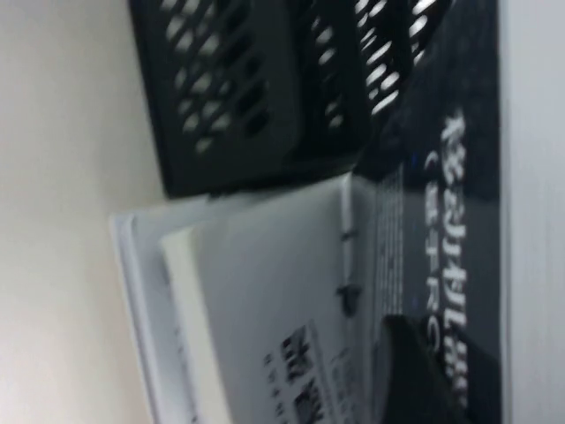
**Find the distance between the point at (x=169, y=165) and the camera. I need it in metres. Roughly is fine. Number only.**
0.34

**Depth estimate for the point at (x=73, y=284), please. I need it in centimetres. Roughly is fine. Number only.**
30

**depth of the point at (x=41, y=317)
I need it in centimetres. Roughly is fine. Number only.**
28

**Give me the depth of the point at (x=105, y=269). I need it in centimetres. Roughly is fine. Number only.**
31

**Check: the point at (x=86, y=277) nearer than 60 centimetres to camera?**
Yes

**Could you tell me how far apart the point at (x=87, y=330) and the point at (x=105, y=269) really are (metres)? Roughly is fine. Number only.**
0.04

